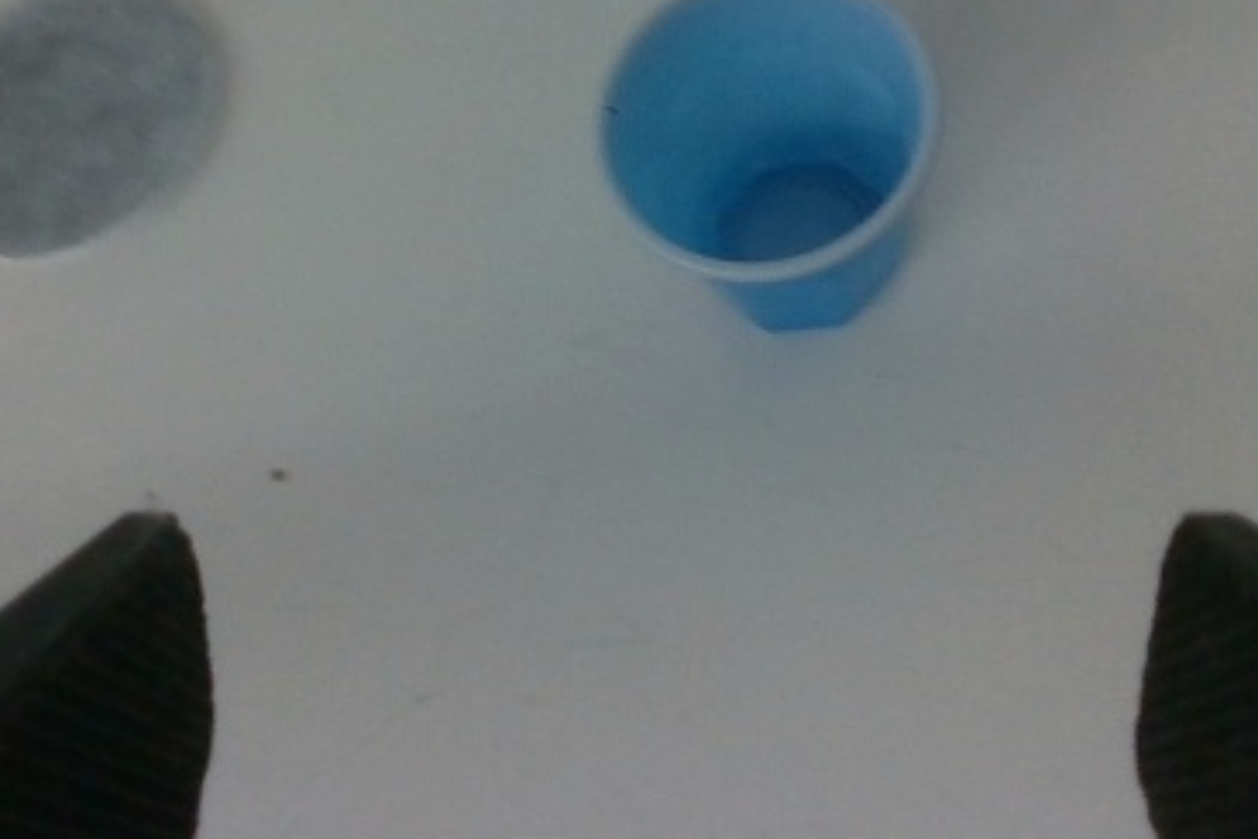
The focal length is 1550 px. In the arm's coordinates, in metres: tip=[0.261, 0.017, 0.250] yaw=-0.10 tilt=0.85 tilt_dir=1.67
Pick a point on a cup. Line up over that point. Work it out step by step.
Cup: at (771, 153)
Where the gripper would land: below the image
Error right in the image ≈ -0.010 m
Error up in the image ≈ 0.165 m
Image right, in the arm's axes = (cos(yaw), sin(yaw)) = (cos(-0.10), sin(-0.10)) = (0.995, -0.100)
Image up, in the arm's axes = (-sin(yaw), cos(yaw)) = (0.100, 0.995)
Move = error right * image right + error up * image up = -0.010 * (0.995, -0.100) + 0.165 * (0.100, 0.995) = (0.007, 0.165) m
New position = tip + move = (0.261, 0.017) + (0.007, 0.165) = (0.268, 0.182) m
Length of the move = sqrt(0.007^2 + 0.165^2) = 0.165 m
Lined up to begin with (within 0.02 m)? 0.165 >= 0.02, so no
